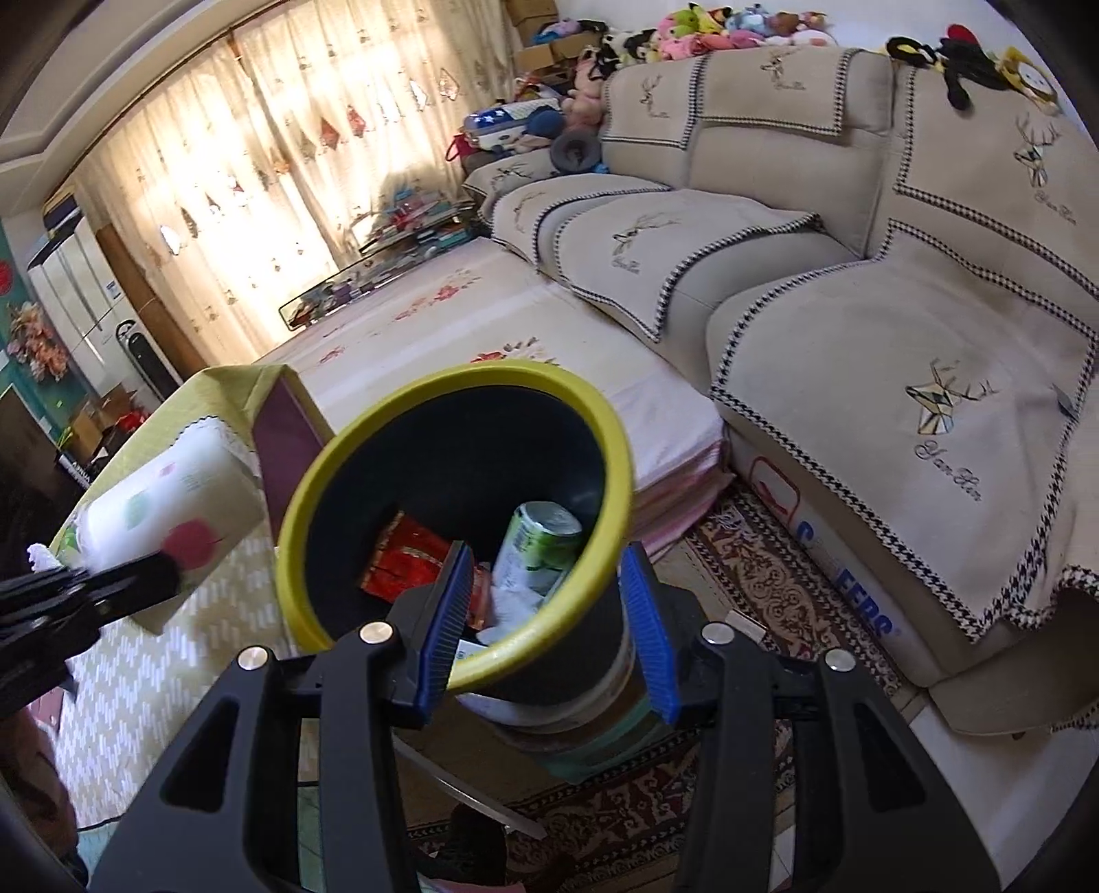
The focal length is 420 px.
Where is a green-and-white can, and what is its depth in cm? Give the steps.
Location: (540, 547)
Opposite edges: (525, 588), (556, 504)
Apparent size = sqrt((556 - 525)**2 + (588 - 504)**2) = 90 px
Actual size ~ 7.5 cm
Distance from the camera = focal length * actual size / apparent size = 420 * 7.5 / 90 = 35.0 cm
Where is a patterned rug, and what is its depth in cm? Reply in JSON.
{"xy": [639, 804], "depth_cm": 52.6}
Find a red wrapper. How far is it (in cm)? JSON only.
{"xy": [410, 556], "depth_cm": 31.8}
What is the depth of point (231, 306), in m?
2.046
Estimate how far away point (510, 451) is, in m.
0.326
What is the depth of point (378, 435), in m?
0.304
